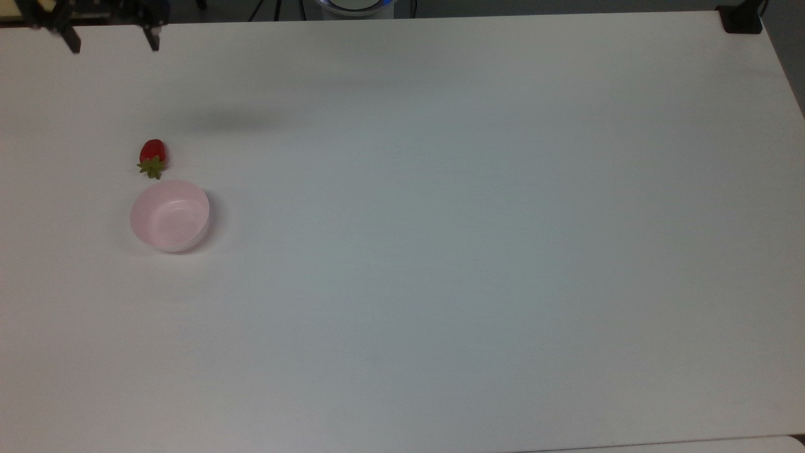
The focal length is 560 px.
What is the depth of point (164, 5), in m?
0.637
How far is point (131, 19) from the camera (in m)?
0.620
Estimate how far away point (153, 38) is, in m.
0.663
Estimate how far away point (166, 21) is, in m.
0.635
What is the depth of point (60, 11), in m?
0.599
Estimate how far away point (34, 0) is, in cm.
60.8
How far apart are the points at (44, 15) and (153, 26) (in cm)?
11.4
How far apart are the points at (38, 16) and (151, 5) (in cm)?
13.1
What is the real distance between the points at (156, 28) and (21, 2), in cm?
13.3
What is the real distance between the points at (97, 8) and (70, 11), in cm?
2.9
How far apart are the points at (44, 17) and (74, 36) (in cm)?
4.1
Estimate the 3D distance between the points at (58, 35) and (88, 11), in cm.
6.6
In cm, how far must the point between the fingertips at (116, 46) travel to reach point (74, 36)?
4.5
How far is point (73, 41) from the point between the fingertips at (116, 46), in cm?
4.5
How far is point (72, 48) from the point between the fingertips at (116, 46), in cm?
4.7
